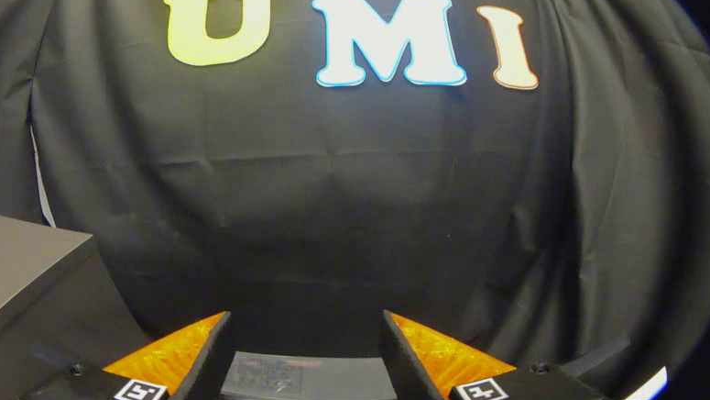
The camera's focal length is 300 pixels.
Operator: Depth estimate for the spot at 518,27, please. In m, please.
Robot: 0.644 m
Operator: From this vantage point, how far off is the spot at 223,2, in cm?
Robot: 58.9 cm
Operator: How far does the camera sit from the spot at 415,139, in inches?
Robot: 28.3 in
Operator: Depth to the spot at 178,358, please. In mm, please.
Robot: 87 mm
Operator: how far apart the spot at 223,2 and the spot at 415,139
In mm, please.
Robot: 678 mm
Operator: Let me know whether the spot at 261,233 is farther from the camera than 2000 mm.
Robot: no
